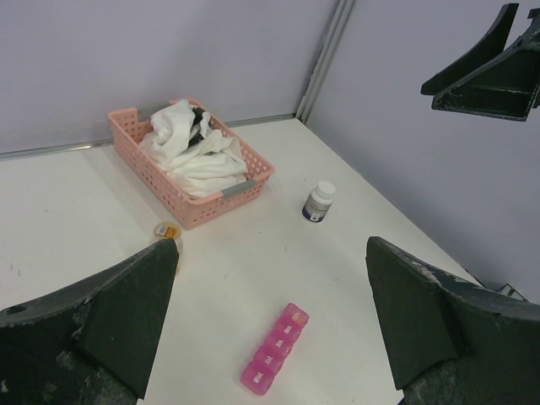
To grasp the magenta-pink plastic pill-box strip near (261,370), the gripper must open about 4 cm.
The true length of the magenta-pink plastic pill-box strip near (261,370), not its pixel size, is 14 cm.
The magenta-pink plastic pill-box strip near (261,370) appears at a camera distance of 44 cm.
